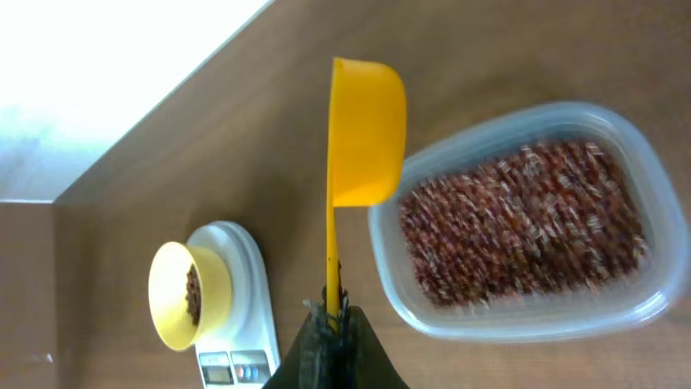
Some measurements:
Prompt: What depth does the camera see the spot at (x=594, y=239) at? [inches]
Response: ~7.8 in

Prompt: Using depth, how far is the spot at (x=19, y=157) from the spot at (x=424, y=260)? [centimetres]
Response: ~86.2 cm

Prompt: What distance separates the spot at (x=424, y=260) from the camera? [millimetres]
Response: ~254 mm

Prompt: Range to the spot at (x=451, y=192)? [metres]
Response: ~0.243 m

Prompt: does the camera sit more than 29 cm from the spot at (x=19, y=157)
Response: yes

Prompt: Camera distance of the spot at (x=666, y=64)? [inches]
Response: ~8.4 in

